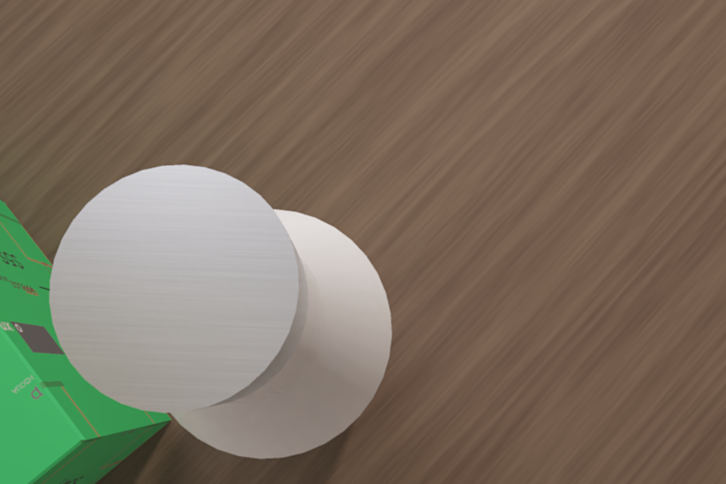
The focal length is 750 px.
### The bottle at column 221, row 311 and the surface at column 15, row 379: which is further from the camera? Format: JSON
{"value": "surface at column 15, row 379"}

### What depth would a depth sensor at the camera report for the surface at column 685, row 367? (in centimeters) Format: JSON
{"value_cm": 32}

### Tell me the distance between the camera and the surface at column 401, row 386. (in centimeters) Format: JSON
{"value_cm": 32}

### From the surface at column 685, row 367, how far is the bottle at column 221, row 311? (in centimeters) Format: JSON
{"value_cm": 28}

### What's the range from the camera to the surface at column 93, row 393? (in centimeters) Format: JSON
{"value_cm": 25}

### Determine whether the surface at column 344, row 442 is positioned at a distance of less than 49 cm from the camera. Format: JSON
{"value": true}

